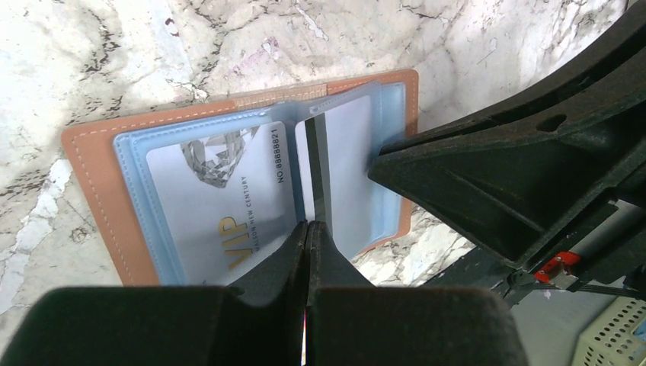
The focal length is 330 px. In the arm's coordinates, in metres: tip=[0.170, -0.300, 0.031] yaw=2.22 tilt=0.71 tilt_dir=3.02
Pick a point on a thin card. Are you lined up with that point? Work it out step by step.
Thin card: at (221, 174)
Spot straight below the gripper: (288, 209)
Offset right in the picture ≈ -0.033 m
Offset up in the picture ≈ 0.028 m
Picture right, in the arm's axes = (cos(yaw), sin(yaw)) = (cos(2.22), sin(2.22)) = (-0.605, 0.797)
Picture up, in the arm's axes = (-sin(yaw), cos(yaw)) = (-0.797, -0.605)
Move = offset right × picture right + offset up × picture up = -0.033 × (-0.605, 0.797) + 0.028 × (-0.797, -0.605) = (-0.002, -0.043) m
New position = tip + move = (0.170, -0.300) + (-0.002, -0.043) = (0.168, -0.343) m
Length of the move = √((-0.002)² + (-0.043)²) = 0.043 m
Lined up (within 0.02 m)? 0.043 ≥ 0.02, so no
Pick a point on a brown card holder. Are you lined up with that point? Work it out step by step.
Brown card holder: at (88, 137)
Spot straight below the gripper: (288, 209)
Offset right in the picture ≈ -0.074 m
Offset up in the picture ≈ 0.046 m
Picture right, in the arm's axes = (cos(yaw), sin(yaw)) = (cos(2.22), sin(2.22)) = (-0.605, 0.797)
Picture up, in the arm's axes = (-sin(yaw), cos(yaw)) = (-0.797, -0.605)
Move = offset right × picture right + offset up × picture up = -0.074 × (-0.605, 0.797) + 0.046 × (-0.797, -0.605) = (0.008, -0.087) m
New position = tip + move = (0.170, -0.300) + (0.008, -0.087) = (0.178, -0.387) m
Length of the move = √(0.008² + (-0.087)²) = 0.087 m
Lined up (within 0.02 m)? 0.087 ≥ 0.02, so no
